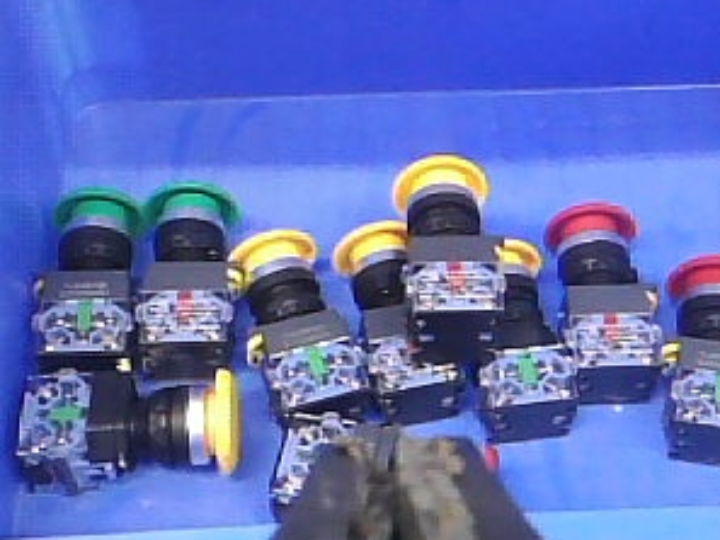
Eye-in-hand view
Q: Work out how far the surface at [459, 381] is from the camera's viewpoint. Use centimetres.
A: 44.5 centimetres
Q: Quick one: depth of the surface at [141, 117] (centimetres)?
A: 55.6 centimetres
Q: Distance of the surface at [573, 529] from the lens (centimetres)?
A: 25.9 centimetres
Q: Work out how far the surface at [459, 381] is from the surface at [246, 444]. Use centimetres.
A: 8.3 centimetres
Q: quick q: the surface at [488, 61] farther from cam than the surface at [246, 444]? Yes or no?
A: Yes
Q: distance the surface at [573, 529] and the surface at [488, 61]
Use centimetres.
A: 33.0 centimetres
